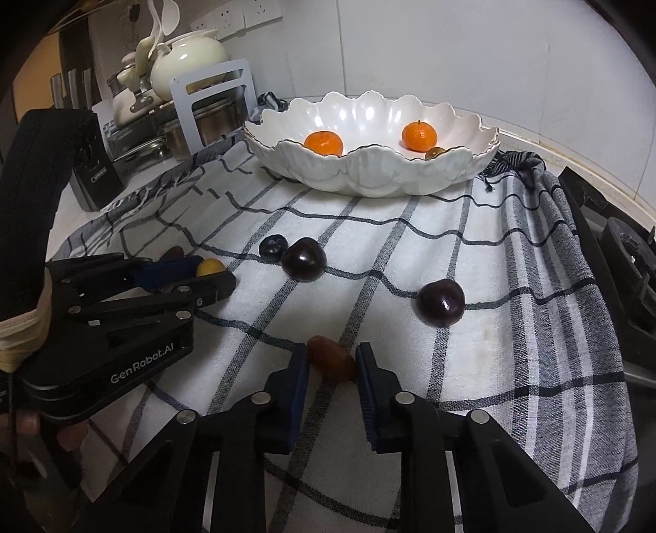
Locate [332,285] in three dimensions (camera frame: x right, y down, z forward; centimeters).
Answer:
(0.0, 0.2, 16.4)

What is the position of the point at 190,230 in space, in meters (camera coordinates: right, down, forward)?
(-0.142, -0.051, 0.220)

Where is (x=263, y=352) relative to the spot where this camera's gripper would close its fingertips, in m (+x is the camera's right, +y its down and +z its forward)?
(-0.040, 0.004, 0.008)

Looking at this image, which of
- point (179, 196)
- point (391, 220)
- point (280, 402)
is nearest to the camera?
point (280, 402)

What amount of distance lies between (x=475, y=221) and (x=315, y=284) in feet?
0.507

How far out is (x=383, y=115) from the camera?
0.322 m

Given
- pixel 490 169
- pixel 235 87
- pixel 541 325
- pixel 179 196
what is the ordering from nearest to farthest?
pixel 541 325 < pixel 490 169 < pixel 179 196 < pixel 235 87

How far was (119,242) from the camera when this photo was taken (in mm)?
214

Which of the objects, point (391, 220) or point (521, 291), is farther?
point (391, 220)

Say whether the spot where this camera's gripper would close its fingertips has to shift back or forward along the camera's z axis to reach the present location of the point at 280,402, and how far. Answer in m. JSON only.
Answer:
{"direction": "back", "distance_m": 0.053}

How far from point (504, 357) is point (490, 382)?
0.058ft

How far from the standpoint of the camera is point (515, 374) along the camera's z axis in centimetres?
10.2

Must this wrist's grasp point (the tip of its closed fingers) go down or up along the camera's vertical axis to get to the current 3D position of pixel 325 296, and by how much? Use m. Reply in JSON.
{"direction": "up", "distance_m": 0.027}

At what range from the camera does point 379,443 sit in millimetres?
63

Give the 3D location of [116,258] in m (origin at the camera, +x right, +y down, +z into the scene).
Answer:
(-0.147, -0.016, 0.125)

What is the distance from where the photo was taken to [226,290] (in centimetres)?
15.5

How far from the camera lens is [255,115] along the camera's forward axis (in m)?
0.378

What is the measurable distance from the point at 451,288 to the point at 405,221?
8.5cm

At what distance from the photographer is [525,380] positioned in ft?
0.313

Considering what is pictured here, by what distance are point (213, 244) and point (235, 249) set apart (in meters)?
0.026

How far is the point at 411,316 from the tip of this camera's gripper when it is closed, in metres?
0.050

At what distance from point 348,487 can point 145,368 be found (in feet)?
0.328

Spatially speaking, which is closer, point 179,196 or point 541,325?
point 541,325

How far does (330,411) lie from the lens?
113 millimetres

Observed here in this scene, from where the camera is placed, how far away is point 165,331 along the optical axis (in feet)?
0.267

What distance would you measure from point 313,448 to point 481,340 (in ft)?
0.360
